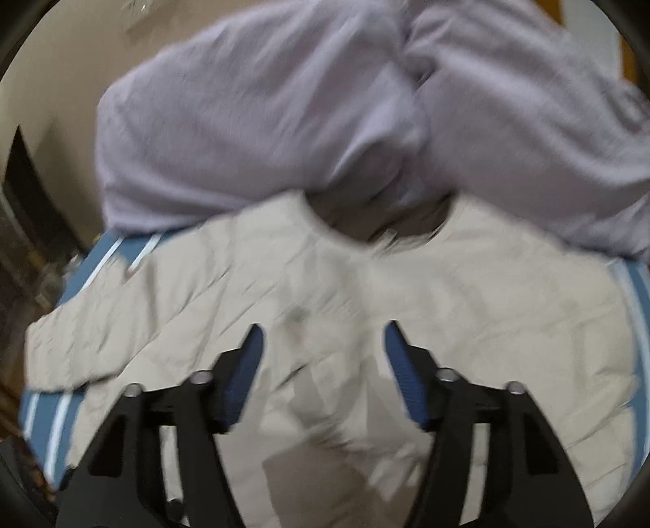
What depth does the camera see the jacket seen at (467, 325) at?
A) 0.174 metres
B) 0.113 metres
A
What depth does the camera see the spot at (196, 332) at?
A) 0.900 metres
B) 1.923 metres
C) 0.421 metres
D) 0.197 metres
D
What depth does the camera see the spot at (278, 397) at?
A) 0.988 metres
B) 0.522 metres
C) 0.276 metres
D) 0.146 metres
D
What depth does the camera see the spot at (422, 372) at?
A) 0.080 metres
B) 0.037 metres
A
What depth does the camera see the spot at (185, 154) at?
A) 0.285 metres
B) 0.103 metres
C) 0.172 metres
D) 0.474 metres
A
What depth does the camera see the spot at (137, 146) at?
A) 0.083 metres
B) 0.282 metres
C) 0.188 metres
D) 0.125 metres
B
